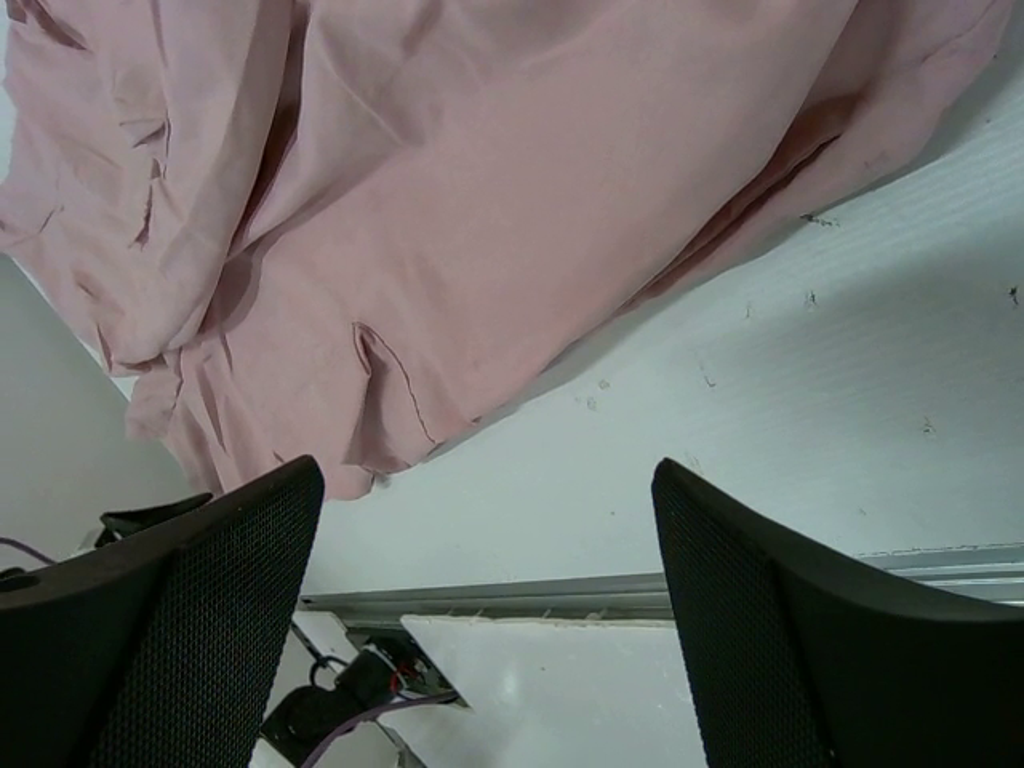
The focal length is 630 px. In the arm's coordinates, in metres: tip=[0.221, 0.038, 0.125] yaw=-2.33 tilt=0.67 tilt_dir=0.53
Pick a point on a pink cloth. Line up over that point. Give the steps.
Pink cloth: at (340, 220)
Spot straight below the gripper: (673, 292)
Offset right in the picture ≈ -0.182 m
Offset up in the picture ≈ -0.029 m (as if seen from straight overhead; perspective puts the point's pixel above the landing spot)
Picture right, in the arm's axes = (cos(yaw), sin(yaw)) = (cos(-2.33), sin(-2.33)) = (-0.688, -0.725)
Picture up, in the arm's axes = (-sin(yaw), cos(yaw)) = (0.725, -0.688)
Move = offset right * picture right + offset up * picture up = -0.182 * (-0.688, -0.725) + (-0.029) * (0.725, -0.688) = (0.104, 0.152) m
Target = tip + move = (0.221, 0.038) + (0.104, 0.152) = (0.325, 0.190) m
Distance to move = sqrt(0.104^2 + 0.152^2) = 0.184 m
Already lined up (within 0.02 m)? 0.184 >= 0.02, so no
